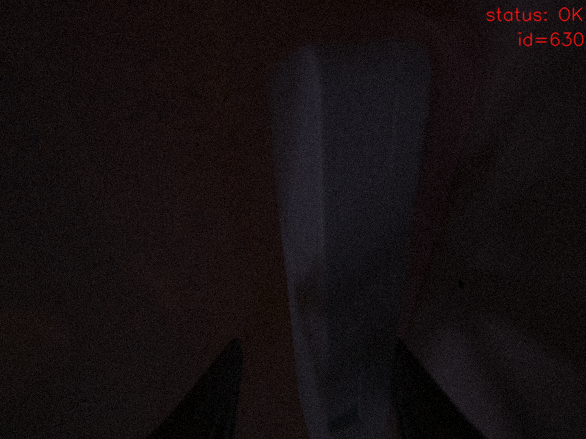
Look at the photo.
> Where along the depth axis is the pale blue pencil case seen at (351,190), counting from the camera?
5.6 centimeters
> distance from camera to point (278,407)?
22.8 centimeters
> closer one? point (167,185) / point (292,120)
Point (292,120)
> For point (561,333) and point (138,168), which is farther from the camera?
Point (138,168)
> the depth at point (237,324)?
26.7 centimeters
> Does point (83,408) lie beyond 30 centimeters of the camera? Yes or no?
No
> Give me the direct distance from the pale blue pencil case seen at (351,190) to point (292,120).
2.3 centimeters
